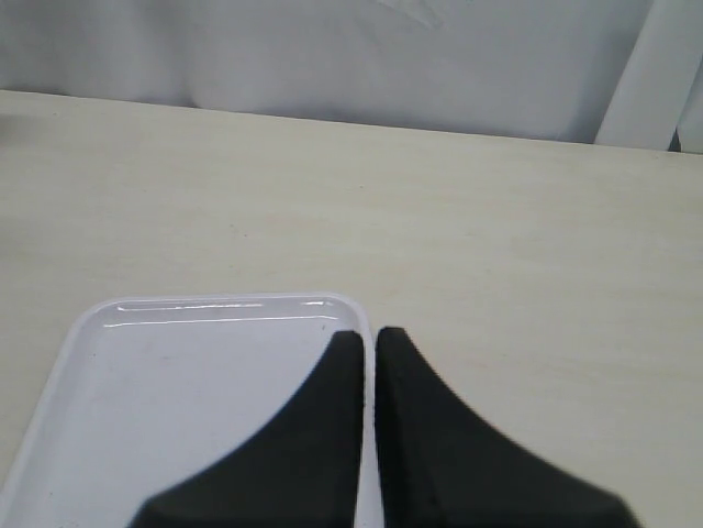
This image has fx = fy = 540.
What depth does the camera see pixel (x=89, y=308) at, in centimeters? Approx. 39.1 centimeters
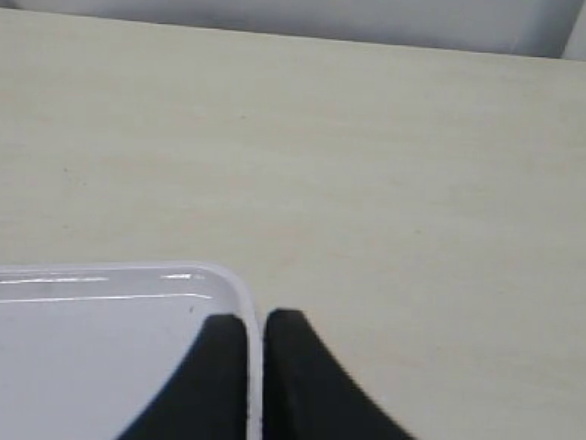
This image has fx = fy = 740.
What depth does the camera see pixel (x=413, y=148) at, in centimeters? Approx. 54.5 centimeters
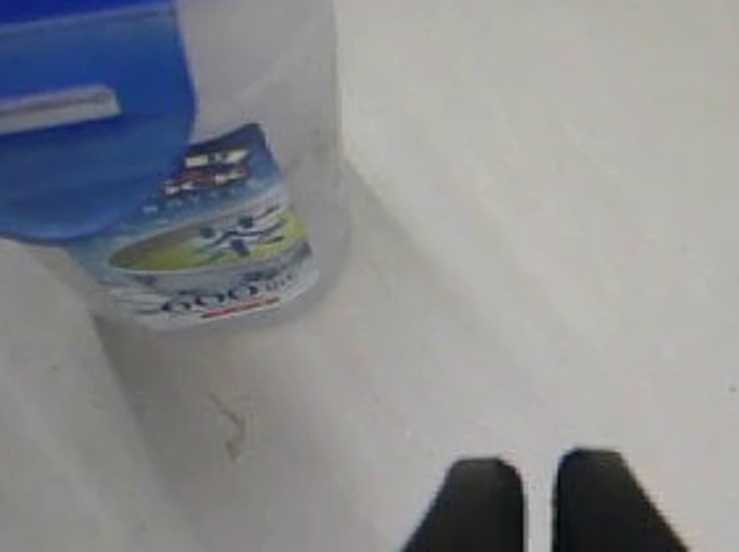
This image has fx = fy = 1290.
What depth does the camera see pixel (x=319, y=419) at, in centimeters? Approx. 29.3 centimeters
